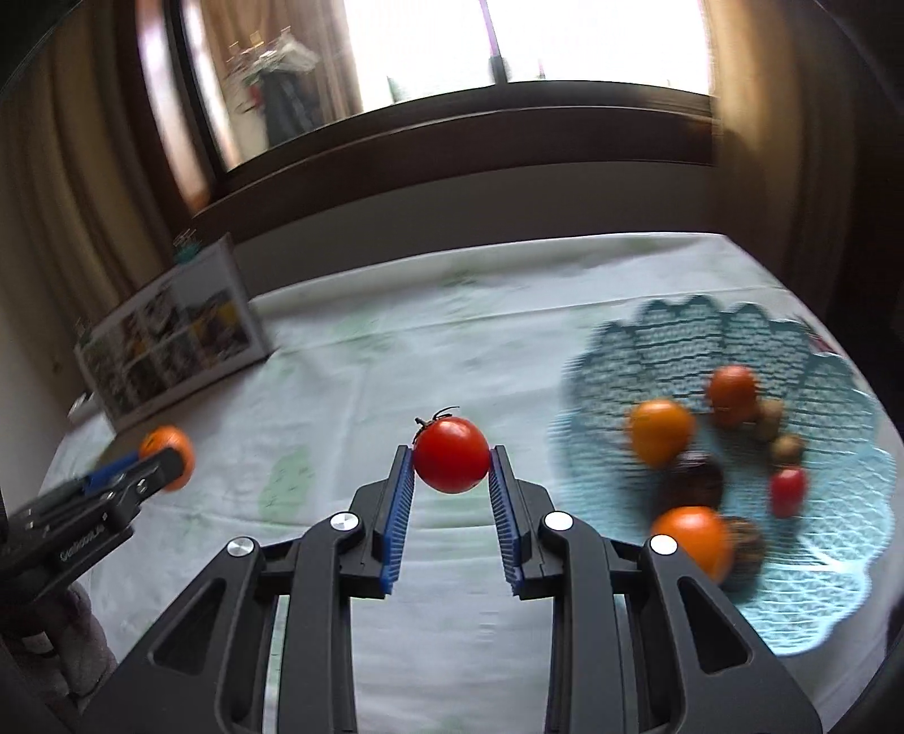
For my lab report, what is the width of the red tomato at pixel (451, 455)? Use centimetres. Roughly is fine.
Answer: 3 centimetres
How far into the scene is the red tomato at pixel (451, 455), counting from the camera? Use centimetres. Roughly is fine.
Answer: 11 centimetres
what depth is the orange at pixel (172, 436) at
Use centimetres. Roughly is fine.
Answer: 16 centimetres
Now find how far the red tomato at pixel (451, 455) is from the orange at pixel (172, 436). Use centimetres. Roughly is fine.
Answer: 17 centimetres
